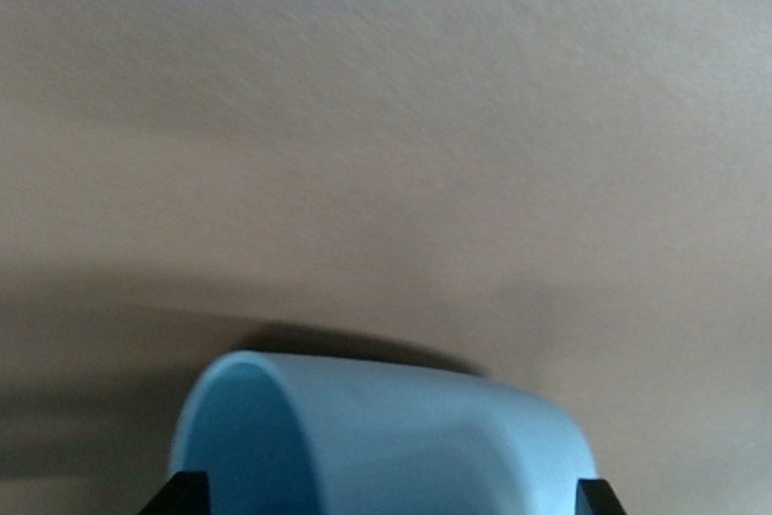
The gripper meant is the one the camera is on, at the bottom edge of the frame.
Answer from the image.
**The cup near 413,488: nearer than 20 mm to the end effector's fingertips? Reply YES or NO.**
NO

